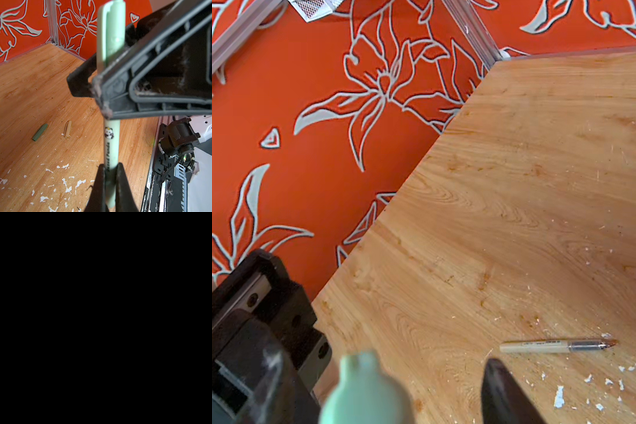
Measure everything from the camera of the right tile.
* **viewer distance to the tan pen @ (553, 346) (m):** 0.450
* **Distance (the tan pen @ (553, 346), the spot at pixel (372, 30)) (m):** 0.620
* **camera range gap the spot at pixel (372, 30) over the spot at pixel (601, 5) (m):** 0.113
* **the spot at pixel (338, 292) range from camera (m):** 0.754
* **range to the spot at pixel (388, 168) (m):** 0.857
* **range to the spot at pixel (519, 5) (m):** 0.750
